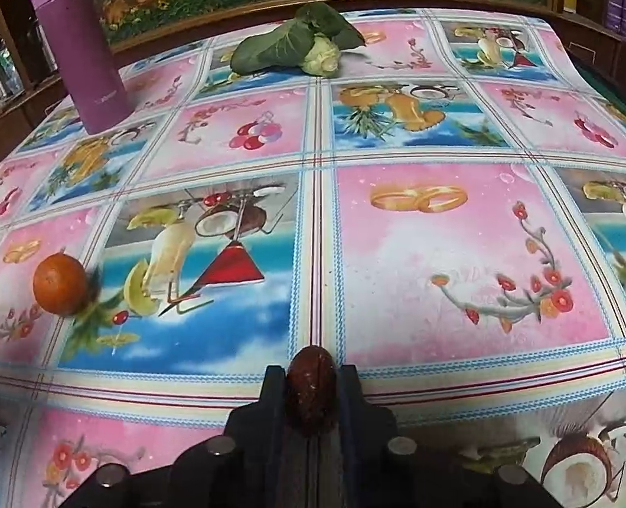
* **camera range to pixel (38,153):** 36.2 cm
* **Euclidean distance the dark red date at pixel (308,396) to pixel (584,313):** 13.0 cm
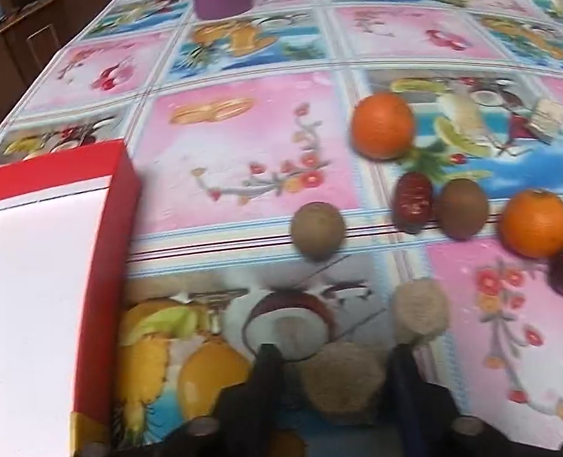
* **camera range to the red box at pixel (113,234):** 14.9 cm
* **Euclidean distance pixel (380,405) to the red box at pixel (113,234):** 12.3 cm
